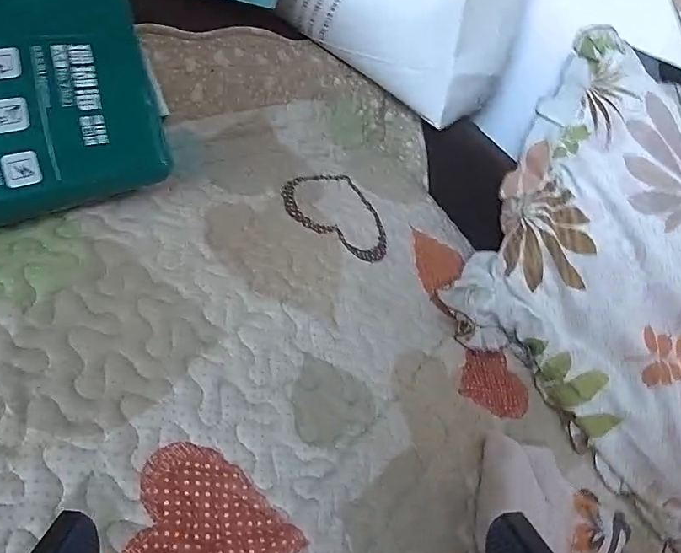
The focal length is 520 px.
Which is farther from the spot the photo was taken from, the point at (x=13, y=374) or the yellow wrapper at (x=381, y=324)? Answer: I don't see any yellow wrapper in this image.
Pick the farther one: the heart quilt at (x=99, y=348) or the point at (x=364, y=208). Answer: The point at (x=364, y=208)
